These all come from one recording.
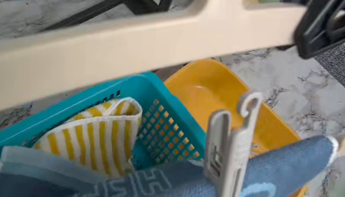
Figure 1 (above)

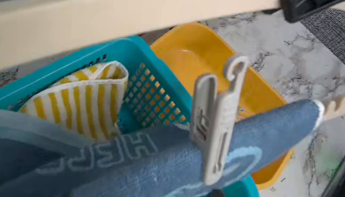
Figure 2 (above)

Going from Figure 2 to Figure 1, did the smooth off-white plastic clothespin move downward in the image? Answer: yes
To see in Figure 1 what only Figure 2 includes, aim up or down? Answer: down
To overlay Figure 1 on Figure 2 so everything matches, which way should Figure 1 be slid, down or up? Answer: up
